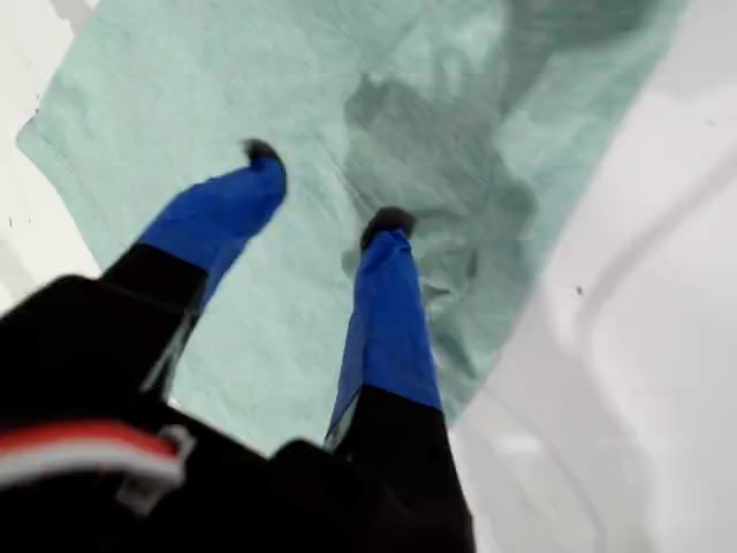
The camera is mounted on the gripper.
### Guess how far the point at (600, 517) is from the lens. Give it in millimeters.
Somewhere near 242 mm.

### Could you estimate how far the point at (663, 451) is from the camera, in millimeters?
It's about 215 mm away.

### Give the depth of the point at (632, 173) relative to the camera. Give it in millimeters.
It's roughly 188 mm from the lens.

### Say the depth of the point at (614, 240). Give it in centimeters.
19.8 cm.

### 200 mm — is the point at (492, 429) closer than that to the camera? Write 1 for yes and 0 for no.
0

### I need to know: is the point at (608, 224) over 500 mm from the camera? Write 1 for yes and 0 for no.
0

